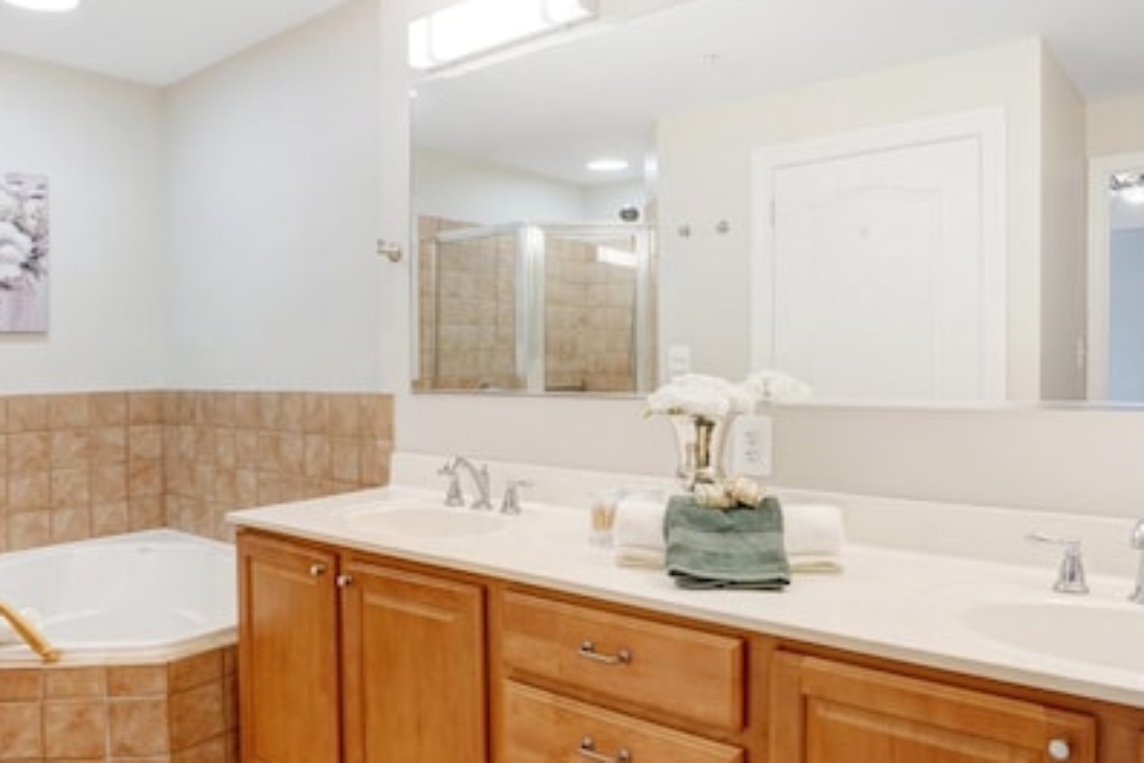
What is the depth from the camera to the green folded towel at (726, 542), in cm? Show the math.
Edges: (663, 543), (786, 544)
True size across the view ≈ 21.0 cm
Size in pixels = √((786 − 663)² + (544 − 543)²) = 123 px
Focal length ≈ 870 px
Distance from the camera = focal length × true size / size in pixels = 870 × 21.0 / 123 = 148.5 cm
